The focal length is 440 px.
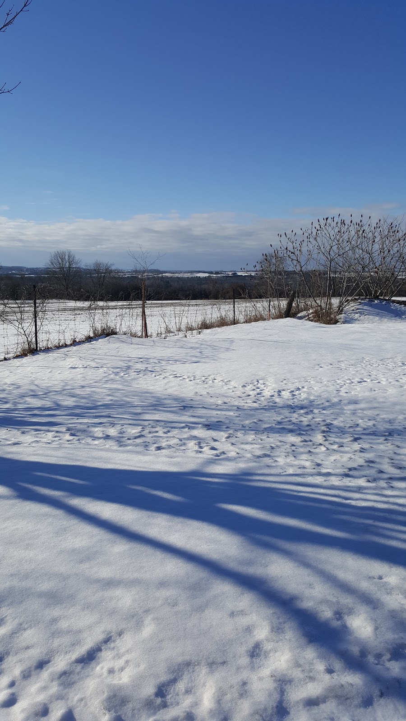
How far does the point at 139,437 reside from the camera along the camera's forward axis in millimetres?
4547

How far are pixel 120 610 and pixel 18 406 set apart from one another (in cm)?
449

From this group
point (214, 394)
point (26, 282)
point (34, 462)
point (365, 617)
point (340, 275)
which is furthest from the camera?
point (26, 282)

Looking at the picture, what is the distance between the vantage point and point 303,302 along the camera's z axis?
18594 millimetres

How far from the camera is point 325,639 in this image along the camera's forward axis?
195 cm

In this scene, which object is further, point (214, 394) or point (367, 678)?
point (214, 394)

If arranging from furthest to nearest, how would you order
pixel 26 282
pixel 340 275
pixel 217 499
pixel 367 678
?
pixel 26 282, pixel 340 275, pixel 217 499, pixel 367 678

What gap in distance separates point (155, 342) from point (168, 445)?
26.1ft

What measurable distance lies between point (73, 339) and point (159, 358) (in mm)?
4803

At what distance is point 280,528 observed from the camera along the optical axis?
9.22 ft

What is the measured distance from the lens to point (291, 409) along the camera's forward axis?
5.57 m

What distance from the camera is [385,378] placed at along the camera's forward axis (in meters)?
7.13

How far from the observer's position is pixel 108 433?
185 inches

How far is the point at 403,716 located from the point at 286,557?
3.06ft

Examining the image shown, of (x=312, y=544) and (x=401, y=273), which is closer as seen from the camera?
(x=312, y=544)

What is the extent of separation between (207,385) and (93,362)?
3319 millimetres

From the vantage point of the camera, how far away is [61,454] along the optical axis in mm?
4102

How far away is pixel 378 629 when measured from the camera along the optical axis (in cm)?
201

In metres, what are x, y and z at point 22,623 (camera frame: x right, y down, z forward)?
(-0.84, 1.23, 2.04)

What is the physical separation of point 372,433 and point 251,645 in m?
3.16

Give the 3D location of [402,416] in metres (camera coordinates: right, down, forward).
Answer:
(2.33, 0.66, 5.14)

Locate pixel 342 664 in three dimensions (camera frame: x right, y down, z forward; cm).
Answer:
(58, 127, 183)

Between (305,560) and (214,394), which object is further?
(214,394)
